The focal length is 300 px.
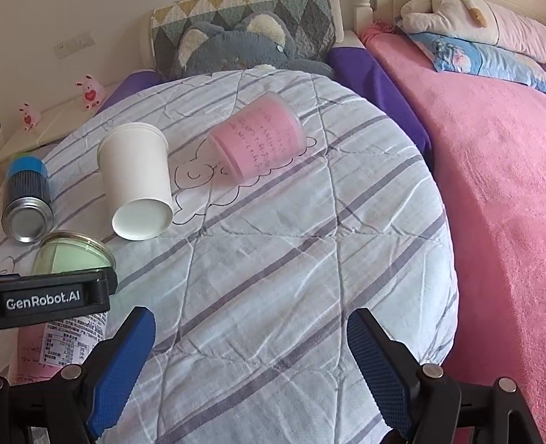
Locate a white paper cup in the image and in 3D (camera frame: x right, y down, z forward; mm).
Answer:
(136, 180), at (-106, -33, 213)

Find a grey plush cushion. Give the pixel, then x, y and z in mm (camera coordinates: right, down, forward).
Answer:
(236, 41), at (-102, -564, 797)

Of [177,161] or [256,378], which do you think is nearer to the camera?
[256,378]

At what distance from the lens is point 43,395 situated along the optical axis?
52 mm

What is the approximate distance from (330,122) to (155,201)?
205mm

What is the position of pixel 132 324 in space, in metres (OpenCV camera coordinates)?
(-0.051, 0.037, 0.095)

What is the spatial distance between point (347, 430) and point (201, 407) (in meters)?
0.09

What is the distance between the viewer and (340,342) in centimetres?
16.6

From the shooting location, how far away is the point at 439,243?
0.681ft

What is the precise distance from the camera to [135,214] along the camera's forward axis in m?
0.21

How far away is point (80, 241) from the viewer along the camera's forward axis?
17.7 cm

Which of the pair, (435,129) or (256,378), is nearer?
(256,378)

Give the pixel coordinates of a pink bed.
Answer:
[542, 219]

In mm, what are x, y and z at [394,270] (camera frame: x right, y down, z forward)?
(85, 33, 192)

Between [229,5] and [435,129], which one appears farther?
[229,5]

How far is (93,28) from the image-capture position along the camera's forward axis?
0.96 m

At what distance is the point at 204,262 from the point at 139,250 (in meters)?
0.06

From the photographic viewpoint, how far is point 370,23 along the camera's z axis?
36.93 inches

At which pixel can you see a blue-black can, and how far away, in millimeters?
(26, 204), 227 millimeters

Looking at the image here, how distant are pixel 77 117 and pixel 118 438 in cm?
136.3

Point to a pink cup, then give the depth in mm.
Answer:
(258, 142), 233 mm

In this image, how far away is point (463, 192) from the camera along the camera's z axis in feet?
1.50
